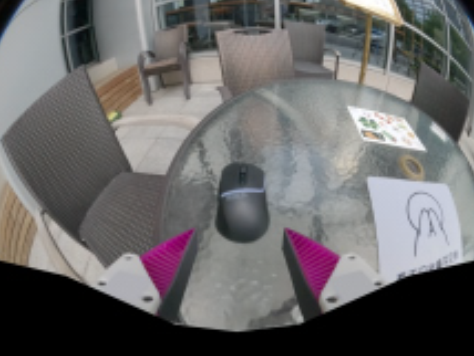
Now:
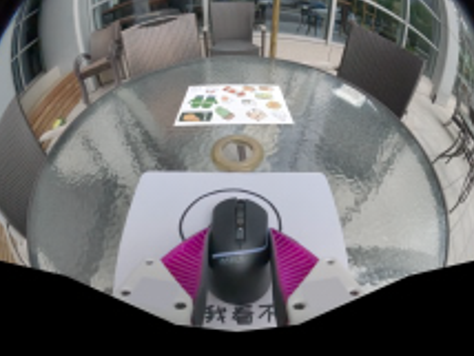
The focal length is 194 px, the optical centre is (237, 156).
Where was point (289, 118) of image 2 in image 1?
[422, 146]
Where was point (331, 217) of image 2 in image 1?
[453, 209]
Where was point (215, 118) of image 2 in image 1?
[387, 139]
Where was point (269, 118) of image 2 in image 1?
[414, 145]
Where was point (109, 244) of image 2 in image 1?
[366, 242]
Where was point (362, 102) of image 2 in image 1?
[445, 138]
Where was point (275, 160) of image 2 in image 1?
[429, 175]
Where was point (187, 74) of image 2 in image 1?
[332, 92]
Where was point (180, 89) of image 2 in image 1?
[340, 106]
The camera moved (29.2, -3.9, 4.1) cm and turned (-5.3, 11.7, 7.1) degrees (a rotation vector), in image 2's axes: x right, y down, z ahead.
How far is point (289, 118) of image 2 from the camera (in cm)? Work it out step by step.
Match in image 1: (422, 146)
Lens distortion: too large to triangulate
Depth by eye ≈ 35.0 cm
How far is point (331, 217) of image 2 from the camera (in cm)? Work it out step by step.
Match in image 1: (453, 209)
Lens distortion: too large to triangulate
Depth by eye ≈ 21.0 cm
